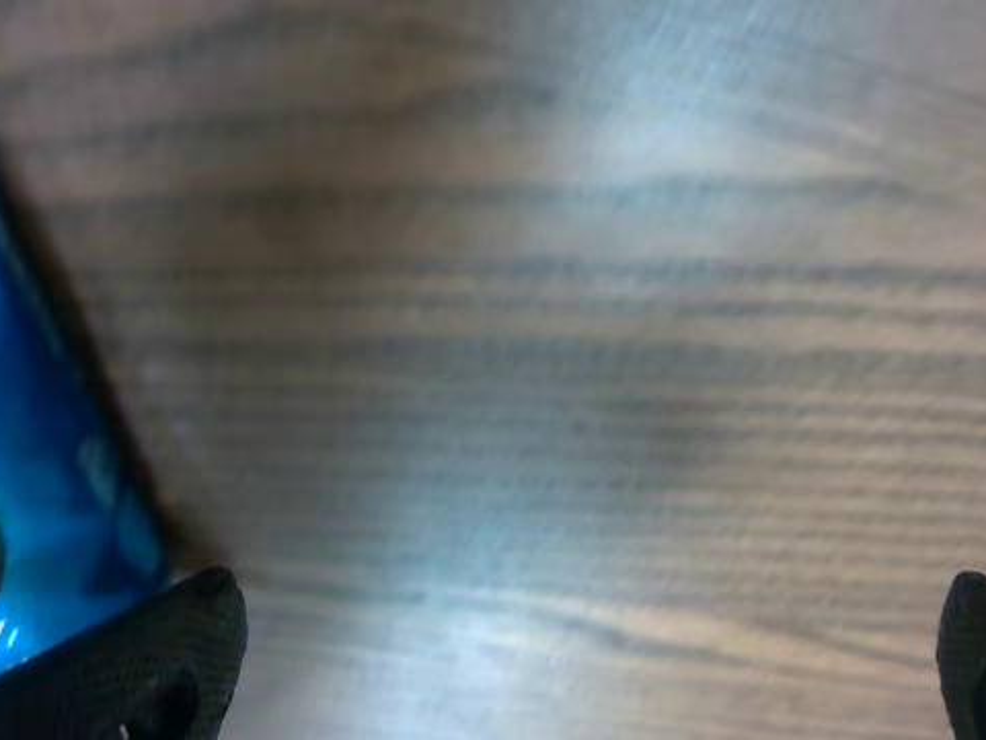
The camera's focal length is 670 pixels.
If I wanted my jaws lined up with the blue Oreo pack seen at <42, 562>, how far would I slide sideways, in cm? Roughly is fine. left: 10 cm
How far does the camera sit from the blue Oreo pack seen at <42, 562>, in cm? Roughly is fine. 12 cm
